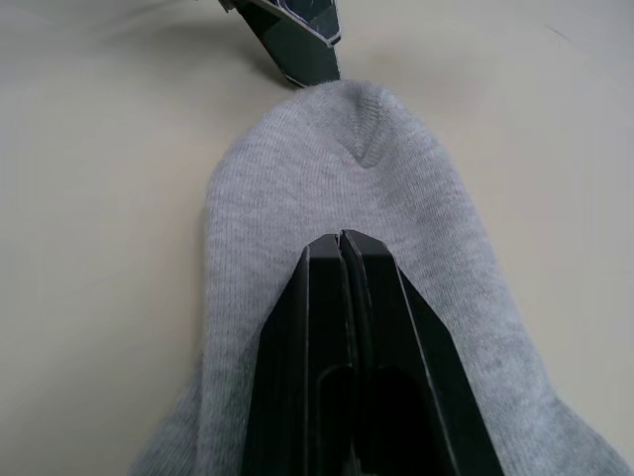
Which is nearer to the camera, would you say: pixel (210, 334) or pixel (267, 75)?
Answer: pixel (210, 334)
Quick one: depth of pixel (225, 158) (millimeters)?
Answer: roughly 107 millimetres
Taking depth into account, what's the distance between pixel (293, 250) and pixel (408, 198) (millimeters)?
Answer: roughly 37 millimetres
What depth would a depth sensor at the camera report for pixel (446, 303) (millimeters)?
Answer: roughly 88 millimetres
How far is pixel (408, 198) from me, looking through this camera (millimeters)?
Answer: roughly 111 millimetres
